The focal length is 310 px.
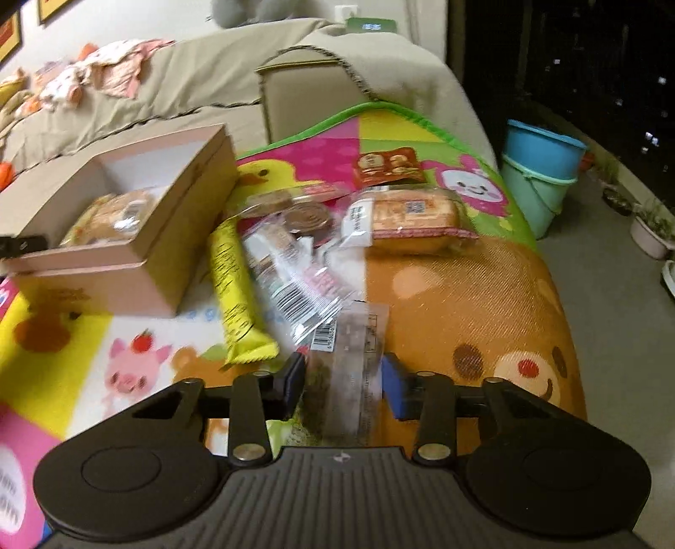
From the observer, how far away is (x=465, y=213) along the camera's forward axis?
221mm

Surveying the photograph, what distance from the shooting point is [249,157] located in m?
0.380

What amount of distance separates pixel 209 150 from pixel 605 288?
4.602 feet

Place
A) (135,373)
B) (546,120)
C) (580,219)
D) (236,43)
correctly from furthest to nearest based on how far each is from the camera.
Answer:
(546,120) > (580,219) > (236,43) > (135,373)

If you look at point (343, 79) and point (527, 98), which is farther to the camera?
point (527, 98)

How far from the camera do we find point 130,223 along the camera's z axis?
0.764ft

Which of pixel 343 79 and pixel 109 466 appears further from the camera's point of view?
pixel 343 79

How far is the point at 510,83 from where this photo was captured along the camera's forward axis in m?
0.709

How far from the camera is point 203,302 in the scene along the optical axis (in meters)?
0.217

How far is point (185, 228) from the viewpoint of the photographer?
0.222m

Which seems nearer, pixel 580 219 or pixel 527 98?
pixel 580 219

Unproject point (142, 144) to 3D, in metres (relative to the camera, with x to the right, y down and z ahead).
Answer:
(-0.239, -0.170, 0.294)

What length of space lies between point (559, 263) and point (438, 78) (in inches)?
41.93

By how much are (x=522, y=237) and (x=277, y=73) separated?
0.357m

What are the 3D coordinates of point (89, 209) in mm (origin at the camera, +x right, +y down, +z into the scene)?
(-303, -92, 279)

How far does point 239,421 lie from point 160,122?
114.4cm

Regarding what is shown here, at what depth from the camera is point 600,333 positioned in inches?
32.86

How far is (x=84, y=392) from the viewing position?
0.161 meters

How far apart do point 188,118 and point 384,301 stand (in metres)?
0.935

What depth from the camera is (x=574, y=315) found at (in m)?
0.899

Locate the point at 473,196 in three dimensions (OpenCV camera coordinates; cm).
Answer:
(13.8, -9.5, 30.4)

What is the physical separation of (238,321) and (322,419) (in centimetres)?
7.7

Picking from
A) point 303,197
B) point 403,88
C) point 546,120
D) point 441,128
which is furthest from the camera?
point 546,120
